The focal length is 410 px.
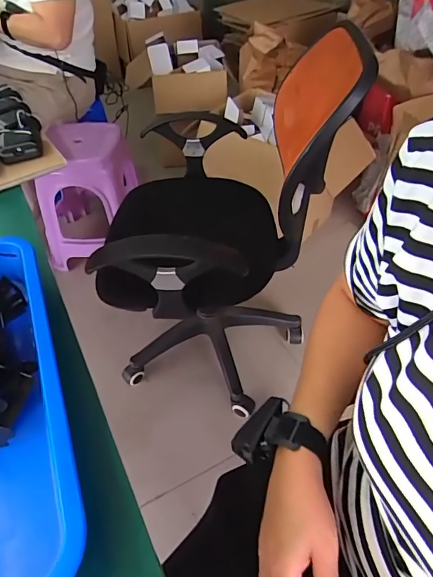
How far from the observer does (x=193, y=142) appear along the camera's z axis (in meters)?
1.170

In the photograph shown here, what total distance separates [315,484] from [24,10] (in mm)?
1561

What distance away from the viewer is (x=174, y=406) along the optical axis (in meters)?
1.193

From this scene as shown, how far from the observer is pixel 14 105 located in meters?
0.738

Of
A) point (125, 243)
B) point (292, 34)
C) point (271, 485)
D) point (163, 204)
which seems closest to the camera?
point (271, 485)

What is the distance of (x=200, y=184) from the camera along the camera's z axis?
1.191m

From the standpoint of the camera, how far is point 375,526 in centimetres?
36.8

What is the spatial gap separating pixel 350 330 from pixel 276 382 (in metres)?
1.120

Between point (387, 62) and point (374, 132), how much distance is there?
34.5 cm

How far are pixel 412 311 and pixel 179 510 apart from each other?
94.1 cm

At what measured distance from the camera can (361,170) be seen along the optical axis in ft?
5.042

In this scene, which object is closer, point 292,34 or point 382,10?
point 382,10

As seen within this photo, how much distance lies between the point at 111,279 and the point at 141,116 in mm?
1177

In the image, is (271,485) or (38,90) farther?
(38,90)

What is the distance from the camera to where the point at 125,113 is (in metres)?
1.735

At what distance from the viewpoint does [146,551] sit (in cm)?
31.4

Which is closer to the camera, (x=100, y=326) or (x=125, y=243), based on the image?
(x=125, y=243)

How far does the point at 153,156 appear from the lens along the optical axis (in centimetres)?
194.2

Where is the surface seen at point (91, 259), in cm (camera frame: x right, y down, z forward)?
(-23.1, -5.3, 75.8)

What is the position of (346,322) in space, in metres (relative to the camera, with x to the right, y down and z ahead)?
(0.139, 0.036, 0.449)

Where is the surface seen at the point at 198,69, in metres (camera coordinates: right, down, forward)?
(-0.079, -0.984, 1.815)

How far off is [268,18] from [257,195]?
1577mm

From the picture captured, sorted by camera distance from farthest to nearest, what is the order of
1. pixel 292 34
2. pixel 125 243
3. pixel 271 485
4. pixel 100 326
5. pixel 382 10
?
pixel 292 34 > pixel 382 10 > pixel 100 326 > pixel 125 243 > pixel 271 485
